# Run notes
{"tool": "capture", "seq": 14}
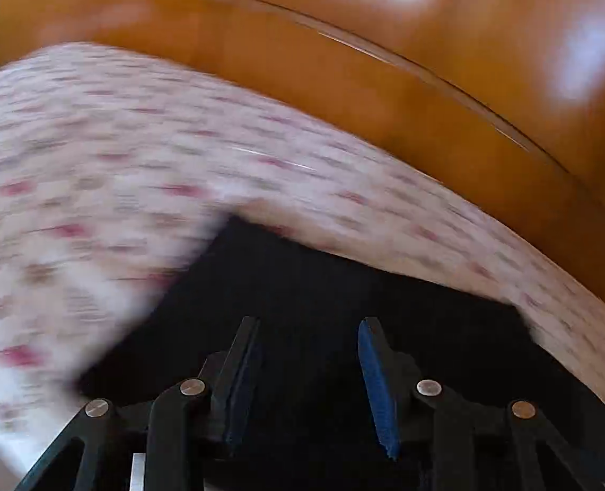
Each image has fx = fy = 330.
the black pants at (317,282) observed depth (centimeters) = 27
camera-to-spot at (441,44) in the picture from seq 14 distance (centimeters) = 40
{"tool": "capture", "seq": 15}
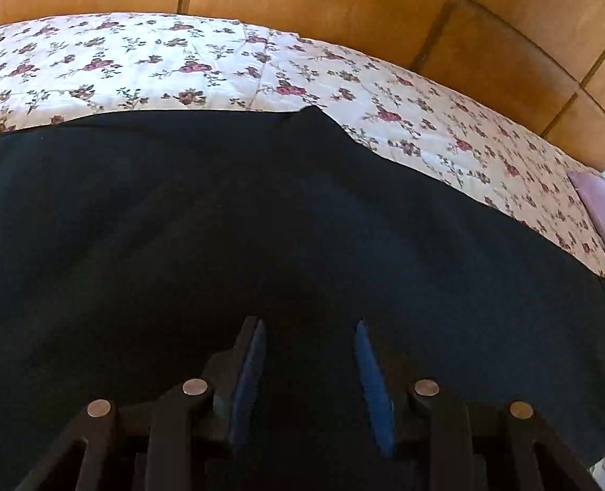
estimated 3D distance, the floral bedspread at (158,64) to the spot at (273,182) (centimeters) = 19
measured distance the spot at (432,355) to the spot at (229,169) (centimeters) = 14
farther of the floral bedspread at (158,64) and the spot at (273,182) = floral bedspread at (158,64)
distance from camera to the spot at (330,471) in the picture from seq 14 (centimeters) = 17
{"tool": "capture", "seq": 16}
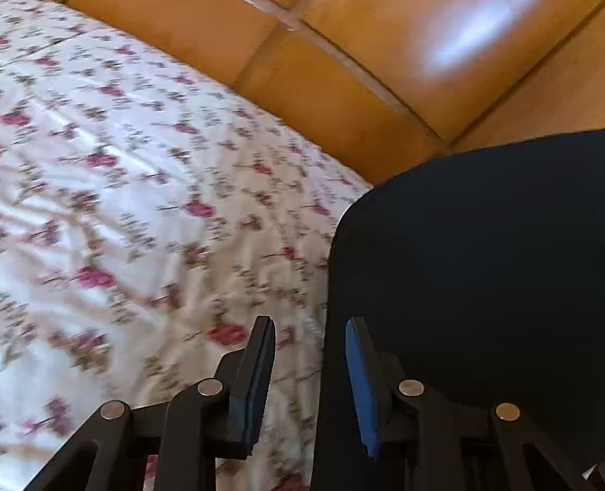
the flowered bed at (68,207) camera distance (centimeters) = 19
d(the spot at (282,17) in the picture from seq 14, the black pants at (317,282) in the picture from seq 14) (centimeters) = 45
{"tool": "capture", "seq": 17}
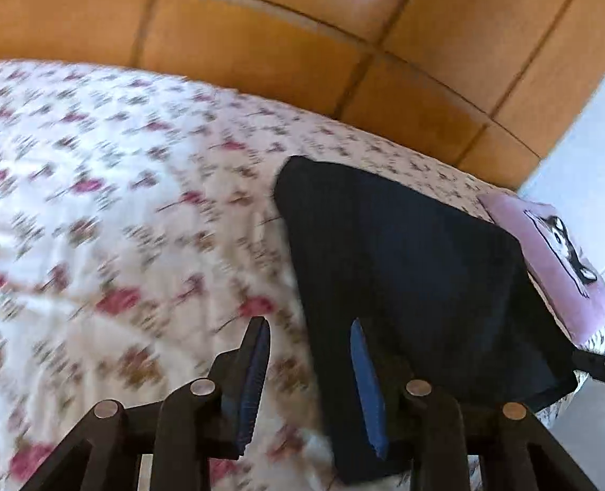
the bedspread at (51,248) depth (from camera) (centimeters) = 18
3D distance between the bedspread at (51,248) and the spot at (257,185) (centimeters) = 21
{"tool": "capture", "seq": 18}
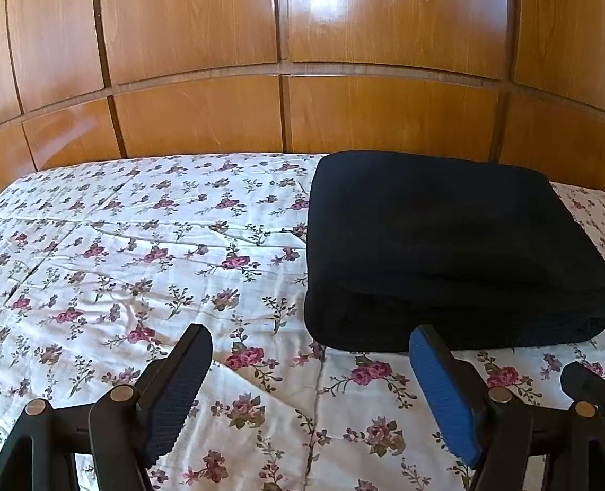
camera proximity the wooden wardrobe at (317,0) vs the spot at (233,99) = wooden wardrobe at (317,0)
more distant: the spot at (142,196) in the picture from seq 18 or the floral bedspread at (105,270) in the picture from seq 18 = spot at (142,196) in the picture from seq 18
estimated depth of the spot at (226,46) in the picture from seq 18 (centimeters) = 48
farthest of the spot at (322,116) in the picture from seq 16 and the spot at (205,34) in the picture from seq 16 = spot at (322,116) in the picture from seq 16
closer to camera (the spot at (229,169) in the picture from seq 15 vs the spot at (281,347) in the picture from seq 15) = spot at (281,347) in the picture from seq 15
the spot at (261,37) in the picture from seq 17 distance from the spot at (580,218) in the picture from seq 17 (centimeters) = 102
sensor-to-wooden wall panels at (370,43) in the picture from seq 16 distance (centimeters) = 43
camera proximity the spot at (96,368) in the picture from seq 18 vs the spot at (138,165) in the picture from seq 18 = spot at (96,368) in the picture from seq 18
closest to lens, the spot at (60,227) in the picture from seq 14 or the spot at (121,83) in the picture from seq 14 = spot at (60,227) in the picture from seq 14
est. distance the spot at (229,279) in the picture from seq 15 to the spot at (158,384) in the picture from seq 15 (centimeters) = 5
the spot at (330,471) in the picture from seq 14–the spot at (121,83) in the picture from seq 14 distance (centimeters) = 54
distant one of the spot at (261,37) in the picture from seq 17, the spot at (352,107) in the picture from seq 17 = spot at (352,107) in the picture from seq 17
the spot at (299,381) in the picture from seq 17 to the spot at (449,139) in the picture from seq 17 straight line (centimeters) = 70
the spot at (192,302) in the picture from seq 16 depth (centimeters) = 22
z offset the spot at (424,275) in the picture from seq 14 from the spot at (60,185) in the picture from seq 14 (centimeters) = 8
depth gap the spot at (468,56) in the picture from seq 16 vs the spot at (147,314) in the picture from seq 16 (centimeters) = 24
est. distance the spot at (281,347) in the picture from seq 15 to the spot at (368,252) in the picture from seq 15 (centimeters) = 7
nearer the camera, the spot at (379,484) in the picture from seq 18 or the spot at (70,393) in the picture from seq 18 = spot at (379,484) in the picture from seq 18
